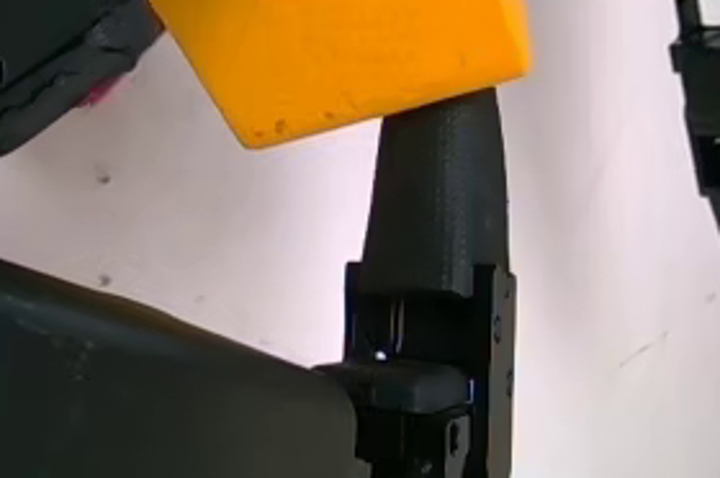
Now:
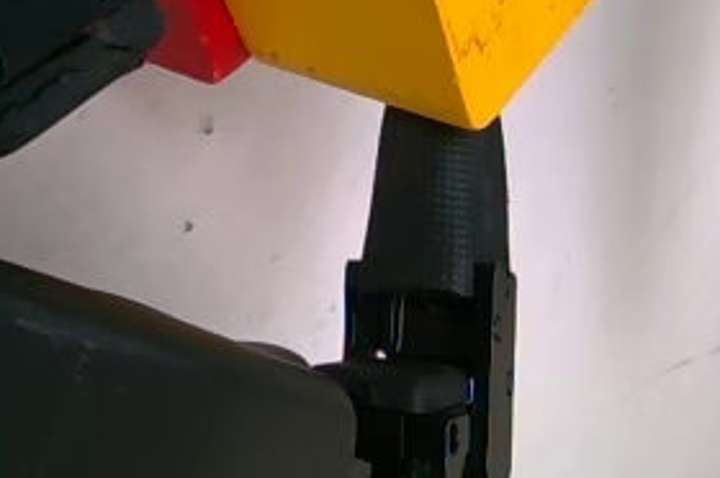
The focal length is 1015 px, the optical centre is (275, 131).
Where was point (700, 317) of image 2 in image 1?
[637, 304]
